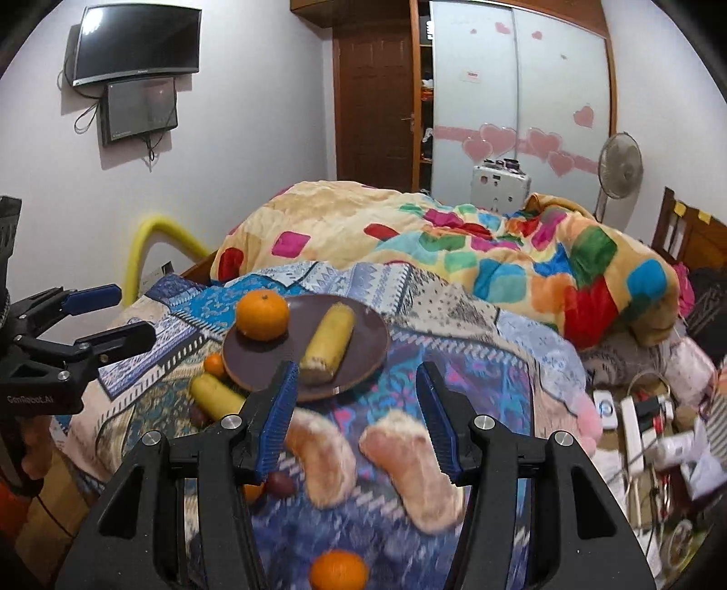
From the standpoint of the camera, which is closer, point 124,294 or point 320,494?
point 320,494

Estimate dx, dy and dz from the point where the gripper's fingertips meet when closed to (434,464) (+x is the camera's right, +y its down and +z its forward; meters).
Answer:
(0.060, 0.088, 0.054)

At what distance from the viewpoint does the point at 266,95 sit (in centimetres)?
155.8

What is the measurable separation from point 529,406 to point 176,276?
2.720 ft

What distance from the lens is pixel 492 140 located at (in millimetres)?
1571

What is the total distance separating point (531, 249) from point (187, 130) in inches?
65.34

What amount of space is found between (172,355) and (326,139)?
283.1 centimetres

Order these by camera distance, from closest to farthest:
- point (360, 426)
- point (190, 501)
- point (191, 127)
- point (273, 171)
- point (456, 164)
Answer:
point (190, 501)
point (360, 426)
point (191, 127)
point (456, 164)
point (273, 171)

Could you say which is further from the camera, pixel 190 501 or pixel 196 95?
pixel 196 95

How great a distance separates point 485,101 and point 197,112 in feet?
6.031

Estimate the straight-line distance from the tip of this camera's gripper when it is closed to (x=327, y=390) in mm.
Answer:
138

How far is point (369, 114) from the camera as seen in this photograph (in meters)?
2.267

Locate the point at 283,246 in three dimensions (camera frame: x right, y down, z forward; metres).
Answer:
(-0.180, -0.139, 0.685)

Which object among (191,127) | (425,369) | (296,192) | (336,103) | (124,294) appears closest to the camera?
(425,369)

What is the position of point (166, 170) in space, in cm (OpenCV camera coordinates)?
(-94.5, -65.7, 106.5)

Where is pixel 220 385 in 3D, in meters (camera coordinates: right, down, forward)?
(-0.129, 0.081, 0.240)

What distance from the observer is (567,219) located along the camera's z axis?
1.994ft

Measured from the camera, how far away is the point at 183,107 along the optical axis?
100.6cm

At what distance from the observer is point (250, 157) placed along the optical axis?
5.360ft

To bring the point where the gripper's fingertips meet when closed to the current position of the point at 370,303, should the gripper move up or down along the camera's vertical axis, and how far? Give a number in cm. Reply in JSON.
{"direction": "up", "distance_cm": 3.2}

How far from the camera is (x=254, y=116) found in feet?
5.022

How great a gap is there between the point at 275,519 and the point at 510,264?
2.114 ft

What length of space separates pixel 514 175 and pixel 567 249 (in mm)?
1061

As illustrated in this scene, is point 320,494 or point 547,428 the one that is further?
point 547,428

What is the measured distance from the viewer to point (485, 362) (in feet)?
0.968

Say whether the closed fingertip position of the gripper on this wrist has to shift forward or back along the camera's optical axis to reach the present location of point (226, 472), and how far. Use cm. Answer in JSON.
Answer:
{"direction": "back", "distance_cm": 7.6}

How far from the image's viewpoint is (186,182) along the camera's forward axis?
1213 mm
